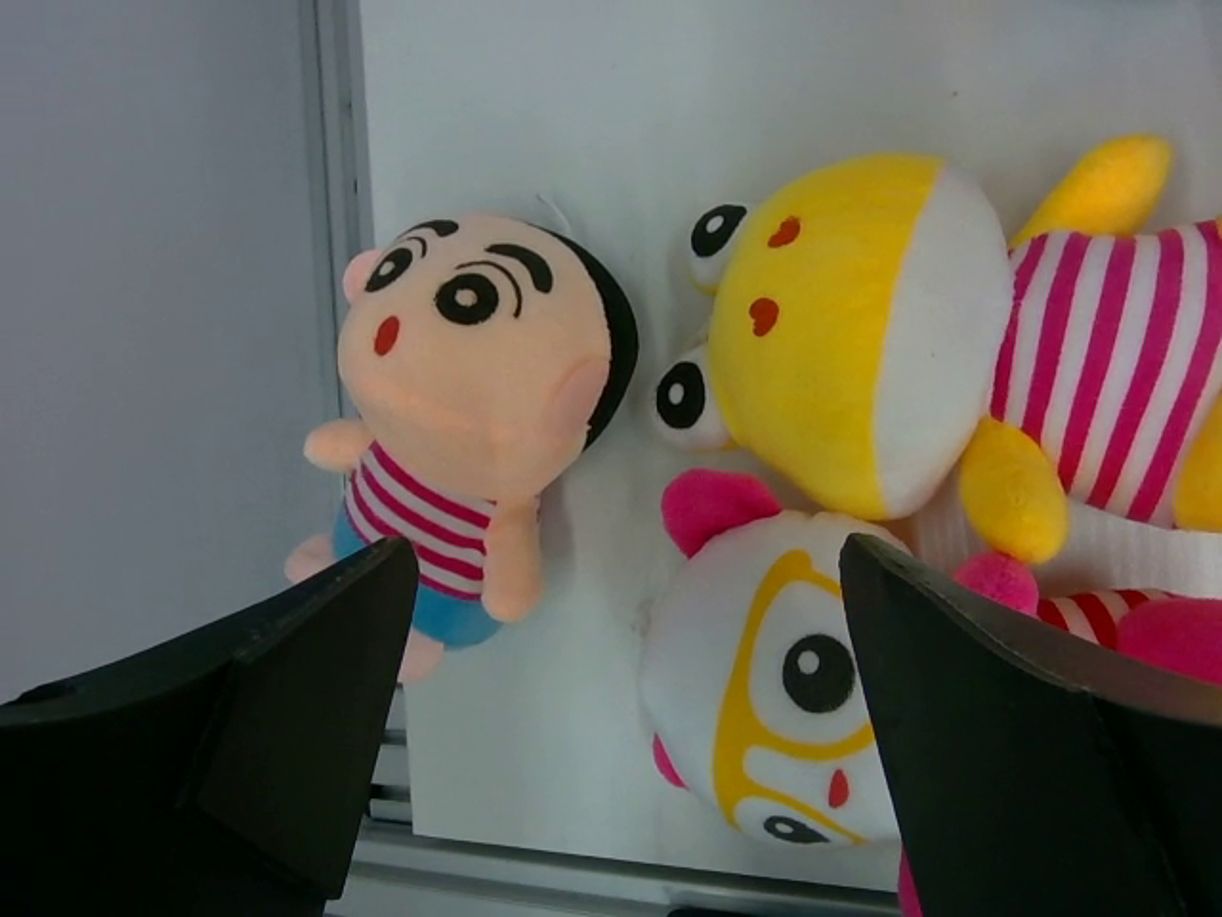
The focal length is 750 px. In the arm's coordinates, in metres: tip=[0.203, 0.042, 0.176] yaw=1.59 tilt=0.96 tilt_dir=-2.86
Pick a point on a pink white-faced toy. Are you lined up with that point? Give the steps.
Pink white-faced toy: at (802, 669)
Going straight down, the gripper lands at: (735, 530)
Offset right in the image ≈ 0.023 m
Offset up in the image ≈ -0.038 m
Image right, in the arm's axes = (cos(yaw), sin(yaw)) = (cos(1.59), sin(1.59)) = (-0.019, 1.000)
Image up, in the arm's axes = (-sin(yaw), cos(yaw)) = (-1.000, -0.019)
Move = offset right × image right + offset up × image up = 0.023 × (-0.019, 1.000) + (-0.038) × (-1.000, -0.019) = (0.038, 0.024) m
New position = tip + move = (0.203, 0.042) + (0.038, 0.024) = (0.241, 0.066) m
Distance to move = √(0.038² + 0.024²) = 0.045 m
Lined up (within 0.02 m)? 0.045 ≥ 0.02, so no
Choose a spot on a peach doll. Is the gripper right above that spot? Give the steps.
Peach doll: at (478, 411)
Going straight down, the gripper lands at: (735, 530)
Offset right in the image ≈ -0.082 m
Offset up in the image ≈ 0.040 m
Image right, in the arm's axes = (cos(yaw), sin(yaw)) = (cos(1.59), sin(1.59)) = (-0.019, 1.000)
Image up, in the arm's axes = (-sin(yaw), cos(yaw)) = (-1.000, -0.019)
Move = offset right × image right + offset up × image up = -0.082 × (-0.019, 1.000) + 0.040 × (-1.000, -0.019) = (-0.038, -0.083) m
New position = tip + move = (0.203, 0.042) + (-0.038, -0.083) = (0.165, -0.041) m
Distance to move = √((-0.038)² + (-0.083)²) = 0.091 m
Lined up (within 0.02 m)? 0.091 ≥ 0.02, so no
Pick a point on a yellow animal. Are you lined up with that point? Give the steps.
Yellow animal: at (898, 344)
Going straight down, the gripper lands at: (735, 530)
Offset right in the image ≈ 0.050 m
Offset up in the image ≈ 0.052 m
Image right, in the arm's axes = (cos(yaw), sin(yaw)) = (cos(1.59), sin(1.59)) = (-0.019, 1.000)
Image up, in the arm's axes = (-sin(yaw), cos(yaw)) = (-1.000, -0.019)
Move = offset right × image right + offset up × image up = 0.050 × (-0.019, 1.000) + 0.052 × (-1.000, -0.019) = (-0.053, 0.049) m
New position = tip + move = (0.203, 0.042) + (-0.053, 0.049) = (0.150, 0.091) m
Distance to move = √((-0.053)² + 0.049²) = 0.072 m
Lined up (within 0.02 m)? 0.072 ≥ 0.02, so no
